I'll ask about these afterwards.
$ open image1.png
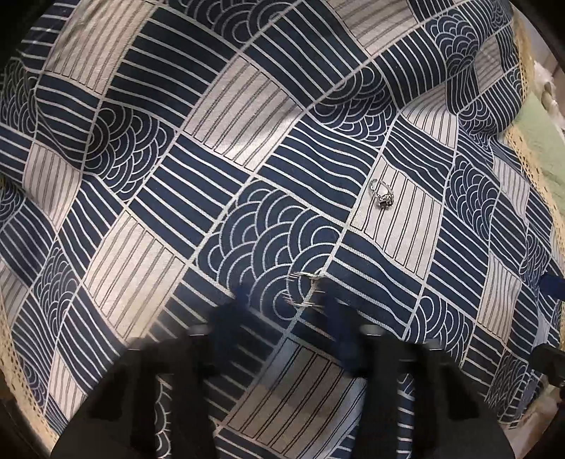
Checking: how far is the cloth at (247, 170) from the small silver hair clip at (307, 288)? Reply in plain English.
9.0 cm or so.

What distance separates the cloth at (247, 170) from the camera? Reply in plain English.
14.7 cm, roughly.

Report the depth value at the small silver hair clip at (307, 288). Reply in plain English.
12.3 cm from the camera.

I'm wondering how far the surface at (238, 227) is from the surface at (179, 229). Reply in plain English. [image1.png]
The distance is about 4.0 cm.

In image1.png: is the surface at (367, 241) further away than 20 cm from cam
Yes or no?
no

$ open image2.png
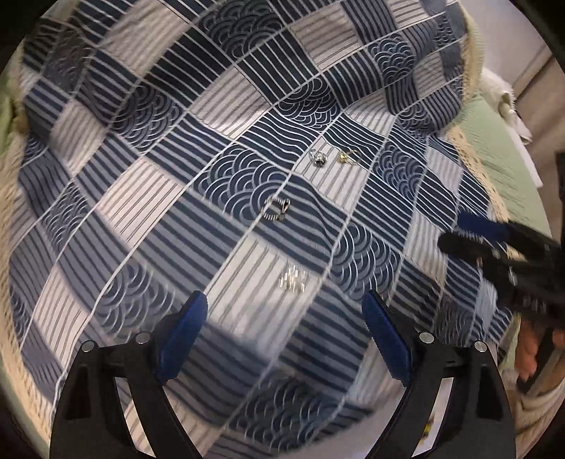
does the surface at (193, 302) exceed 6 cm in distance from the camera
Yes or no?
yes

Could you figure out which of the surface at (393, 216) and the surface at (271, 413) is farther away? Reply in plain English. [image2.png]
The surface at (393, 216) lies farther out.

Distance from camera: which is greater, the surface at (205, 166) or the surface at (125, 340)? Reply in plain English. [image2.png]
the surface at (205, 166)

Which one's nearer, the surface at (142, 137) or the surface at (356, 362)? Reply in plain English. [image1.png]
Pretty sure it's the surface at (356, 362).

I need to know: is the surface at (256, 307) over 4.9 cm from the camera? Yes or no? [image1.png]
yes

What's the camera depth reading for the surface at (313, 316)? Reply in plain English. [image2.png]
Roughly 16.3 cm.

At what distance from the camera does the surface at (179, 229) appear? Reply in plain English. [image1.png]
About 13.2 cm.

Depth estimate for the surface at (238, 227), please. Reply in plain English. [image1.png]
13.4 cm, roughly.

